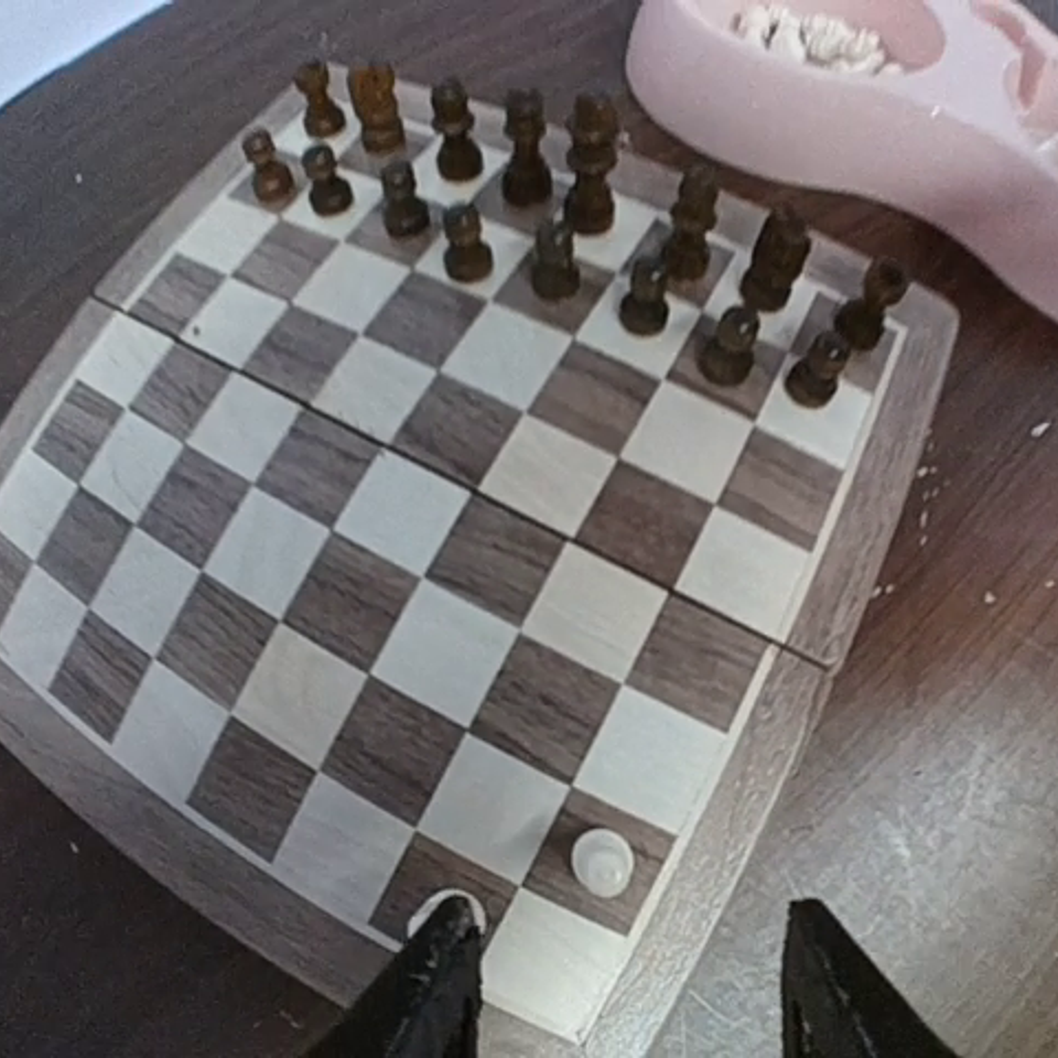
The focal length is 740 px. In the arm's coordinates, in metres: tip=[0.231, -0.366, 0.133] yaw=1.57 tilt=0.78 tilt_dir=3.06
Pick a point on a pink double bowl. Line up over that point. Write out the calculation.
Pink double bowl: at (1010, 142)
Spot straight below the gripper: (610, 882)
Gap right in the image ~ 0.154 m
Gap up in the image ~ 0.252 m
Image right, in the arm's axes = (cos(yaw), sin(yaw)) = (cos(1.57), sin(1.57)) = (0.001, 1.000)
Image up, in the arm's axes = (-sin(yaw), cos(yaw)) = (-1.000, 0.001)
Move = gap right * image right + gap up * image up = 0.154 * (0.001, 1.000) + 0.252 * (-1.000, 0.001) = (-0.252, 0.154) m
New position = tip + move = (0.231, -0.366) + (-0.252, 0.154) = (-0.021, -0.212) m
Distance to move = sqrt((-0.252)**2 + 0.154**2) = 0.295 m
Already lined up (within 0.02 m)? 0.295 >= 0.02, so no
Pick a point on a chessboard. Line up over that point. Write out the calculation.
Chessboard: at (369, 574)
Spot straight below the gripper: (610, 882)
Gap right in the image ~ -0.067 m
Gap up in the image ~ 0.079 m
Image right, in the arm's axes = (cos(yaw), sin(yaw)) = (cos(1.57), sin(1.57)) = (0.001, 1.000)
Image up, in the arm's axes = (-sin(yaw), cos(yaw)) = (-1.000, 0.001)
Move = gap right * image right + gap up * image up = -0.067 * (0.001, 1.000) + 0.079 * (-1.000, 0.001) = (-0.079, -0.067) m
New position = tip + move = (0.231, -0.366) + (-0.079, -0.067) = (0.152, -0.433) m
Distance to move = sqrt((-0.079)**2 + (-0.067)**2) = 0.104 m
Already lined up (within 0.02 m)? 0.104 >= 0.02, so no
